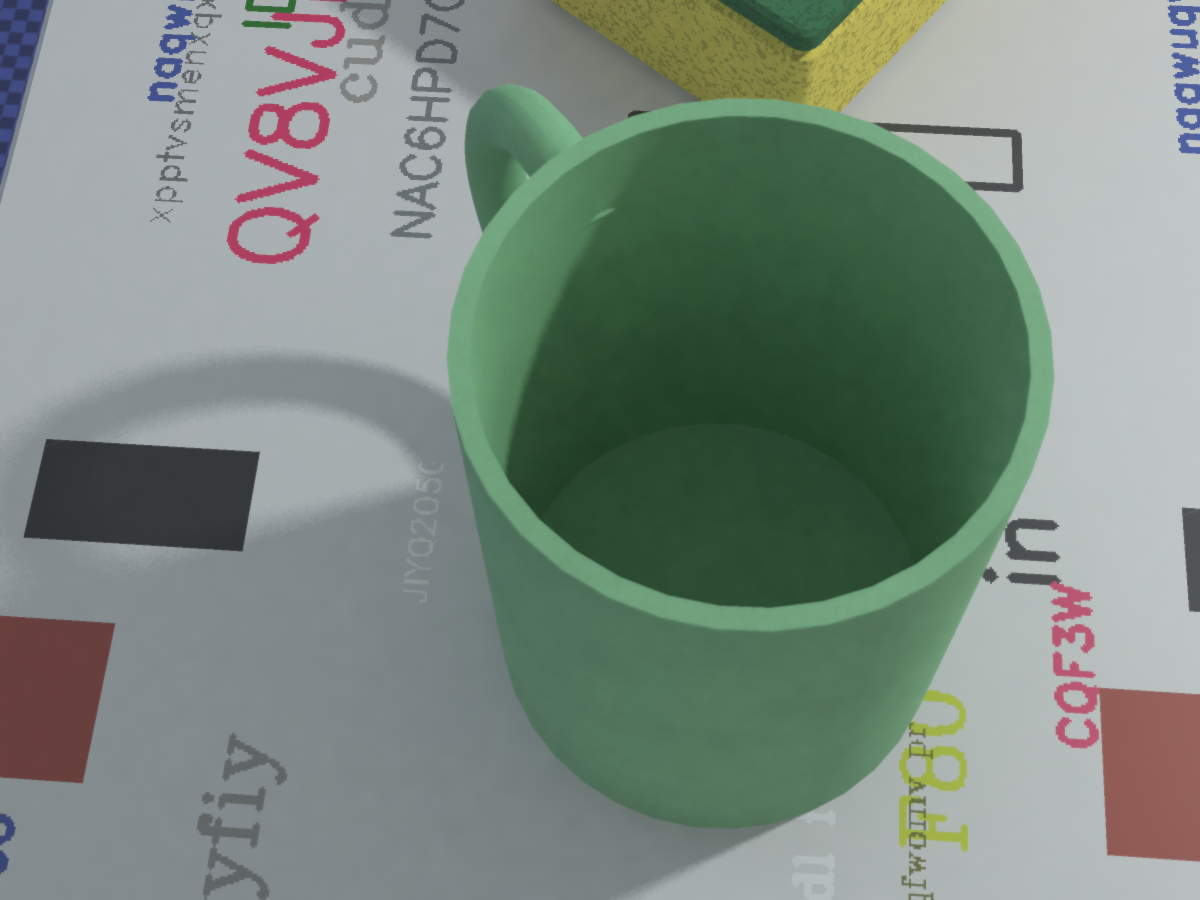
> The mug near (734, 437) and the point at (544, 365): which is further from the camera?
The mug near (734, 437).
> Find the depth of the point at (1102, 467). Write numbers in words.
Thirteen inches.
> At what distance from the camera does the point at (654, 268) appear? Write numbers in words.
Eleven inches.
